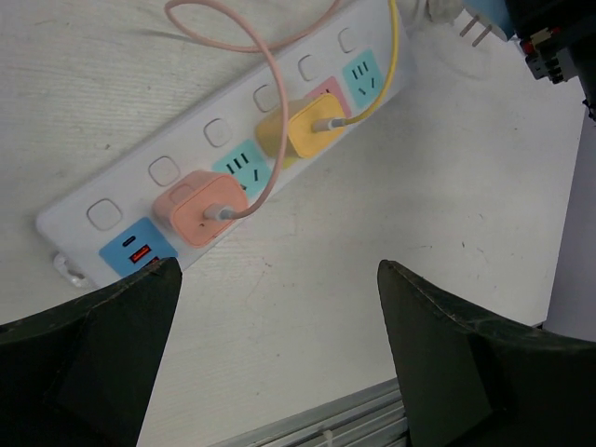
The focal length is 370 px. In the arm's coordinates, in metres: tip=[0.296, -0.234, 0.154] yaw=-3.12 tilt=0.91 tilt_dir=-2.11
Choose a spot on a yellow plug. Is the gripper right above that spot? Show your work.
Yellow plug: at (304, 143)
Where the gripper would land: (217, 242)
Gap right in the image ≈ 0.055 m
Gap up in the image ≈ 0.055 m
Image right, in the arm's axes = (cos(yaw), sin(yaw)) = (cos(-3.12), sin(-3.12)) = (-1.000, -0.022)
Image up, in the arm's axes = (-sin(yaw), cos(yaw)) = (0.022, -1.000)
Move = gap right × image right + gap up × image up = 0.055 × (-1.000, -0.022) + 0.055 × (0.022, -1.000) = (-0.054, -0.056) m
New position = tip + move = (0.296, -0.234) + (-0.054, -0.056) = (0.242, -0.290) m
Length of the move = √((-0.054)² + (-0.056)²) = 0.078 m
Lined up (within 0.02 m)? 0.078 ≥ 0.02, so no
